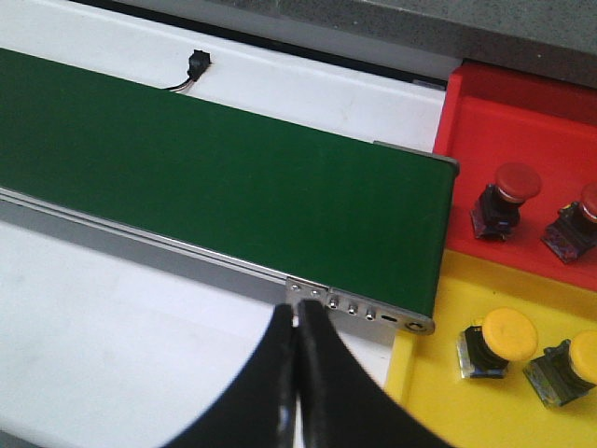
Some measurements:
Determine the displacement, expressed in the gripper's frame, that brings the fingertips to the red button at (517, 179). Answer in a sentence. Go 17.8 centimetres to the right, 3.7 centimetres down and 27.2 centimetres forward.
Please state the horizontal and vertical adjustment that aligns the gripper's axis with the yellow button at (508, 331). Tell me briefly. It's 14.1 centimetres to the right and 11.6 centimetres down.
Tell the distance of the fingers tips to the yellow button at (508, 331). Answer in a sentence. The separation between the fingertips and the yellow button at (508, 331) measures 25.0 centimetres.
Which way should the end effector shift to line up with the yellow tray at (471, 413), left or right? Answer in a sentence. To grasp the yellow tray, the jaws have to slide right.
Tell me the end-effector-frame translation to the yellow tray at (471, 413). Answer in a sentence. It's 13.0 centimetres to the right, 19.7 centimetres down and 18.2 centimetres forward.
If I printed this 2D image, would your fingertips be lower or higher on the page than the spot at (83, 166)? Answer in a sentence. The fingertips are lower in the 2D image.
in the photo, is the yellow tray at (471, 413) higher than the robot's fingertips No.
